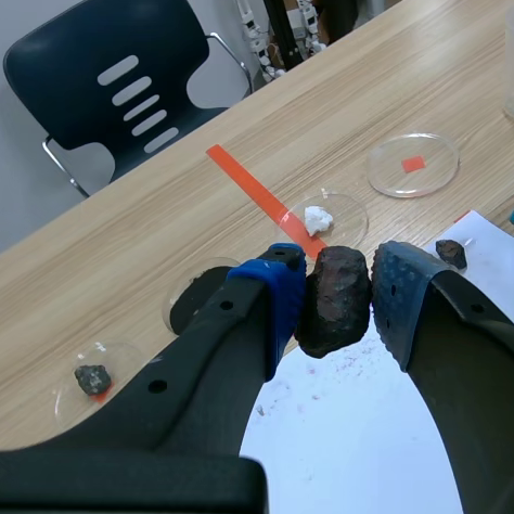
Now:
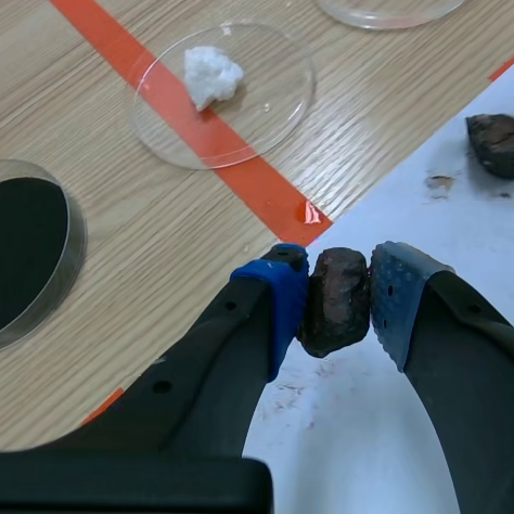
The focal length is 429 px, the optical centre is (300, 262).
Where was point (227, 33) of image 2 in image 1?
[325, 197]
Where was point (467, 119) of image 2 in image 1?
[436, 241]
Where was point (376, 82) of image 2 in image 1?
[398, 223]
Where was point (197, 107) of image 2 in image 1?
[310, 235]
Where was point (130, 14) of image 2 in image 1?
[275, 187]
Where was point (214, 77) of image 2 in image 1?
[319, 221]
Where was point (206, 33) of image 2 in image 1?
[314, 197]
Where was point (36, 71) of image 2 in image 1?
[228, 214]
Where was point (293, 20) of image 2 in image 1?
[358, 191]
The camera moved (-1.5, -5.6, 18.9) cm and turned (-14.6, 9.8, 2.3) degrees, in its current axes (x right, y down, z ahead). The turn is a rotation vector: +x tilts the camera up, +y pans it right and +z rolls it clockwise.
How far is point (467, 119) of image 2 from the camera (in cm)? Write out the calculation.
Match in image 1: (436, 241)
Lens distortion: small
Without the rotation = (436, 241) rotated by (14.6, -9.8, -2.3) degrees = (360, 126)
Parallax in x = 360 - 467 = -107 px
Pixels from centre = 360 - 300 = 60 px
Depth = (focal length · move right - pixels from centre · move ahead) / parallax = (429 · (-1.5) - 60 · 18.9) / (-107) = (-643.5 - 1134) / (-107) = -1777.5 / (-107) = 16.6 cm
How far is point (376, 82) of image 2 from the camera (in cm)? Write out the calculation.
Match in image 1: (398, 223)
Lens distortion: small
Without the rotation = (398, 223) rotated by (14.6, -9.8, -2.3) degrees = (322, 107)
Parallax in x = 322 - 376 = -54 px
Pixels from centre = 322 - 300 = 22 px
Depth = (focal length · move right - pixels from centre · move ahead) / parallax = (429 · (-1.5) - 22 · 18.9) / (-54) = (-643.5 - 415.8) / (-54) = -1059.3 / (-54) = 19.6 cm
